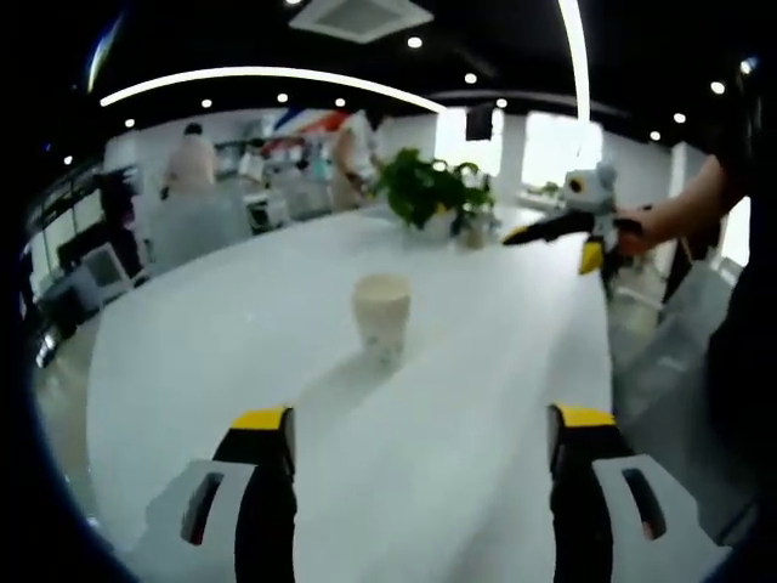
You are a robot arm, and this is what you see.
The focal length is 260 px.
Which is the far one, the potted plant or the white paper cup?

the potted plant

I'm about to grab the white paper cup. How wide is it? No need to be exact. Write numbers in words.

sixty millimetres

